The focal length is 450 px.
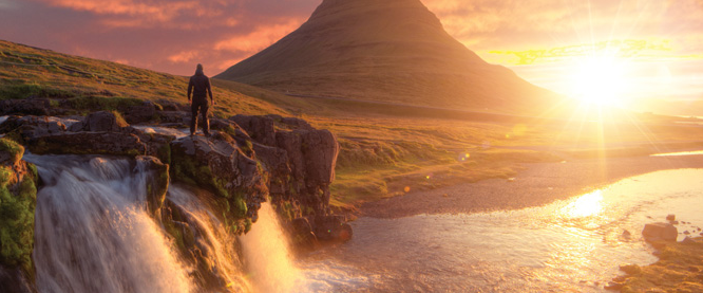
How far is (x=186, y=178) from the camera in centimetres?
2467

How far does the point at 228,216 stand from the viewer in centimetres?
2519

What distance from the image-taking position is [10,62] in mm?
63434

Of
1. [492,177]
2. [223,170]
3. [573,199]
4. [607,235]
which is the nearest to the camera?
[223,170]

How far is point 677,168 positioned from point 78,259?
3232 inches

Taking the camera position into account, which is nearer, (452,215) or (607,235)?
(607,235)

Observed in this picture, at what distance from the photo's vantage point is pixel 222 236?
78.9 ft

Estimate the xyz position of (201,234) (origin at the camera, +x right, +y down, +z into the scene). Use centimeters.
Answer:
(-715, 418, 2239)

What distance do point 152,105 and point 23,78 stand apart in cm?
3115

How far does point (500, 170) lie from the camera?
6224 centimetres

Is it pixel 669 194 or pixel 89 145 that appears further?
pixel 669 194

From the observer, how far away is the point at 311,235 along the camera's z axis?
30774mm

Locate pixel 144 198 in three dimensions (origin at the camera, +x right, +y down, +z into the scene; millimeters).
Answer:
(-9003, 2233, 20439)

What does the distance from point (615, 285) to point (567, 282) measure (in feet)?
7.56

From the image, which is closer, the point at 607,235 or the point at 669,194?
the point at 607,235

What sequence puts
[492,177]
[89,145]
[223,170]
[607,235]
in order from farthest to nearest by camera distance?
[492,177] > [607,235] > [223,170] > [89,145]

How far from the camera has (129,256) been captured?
18.3m

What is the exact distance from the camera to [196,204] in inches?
935

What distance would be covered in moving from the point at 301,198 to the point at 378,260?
9321 mm

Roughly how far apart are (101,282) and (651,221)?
37608 mm

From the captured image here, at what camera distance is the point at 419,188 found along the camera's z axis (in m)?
48.8

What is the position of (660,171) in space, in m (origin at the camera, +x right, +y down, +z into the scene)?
(46.99, 3.83, 66.64)

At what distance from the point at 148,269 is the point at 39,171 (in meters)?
5.65
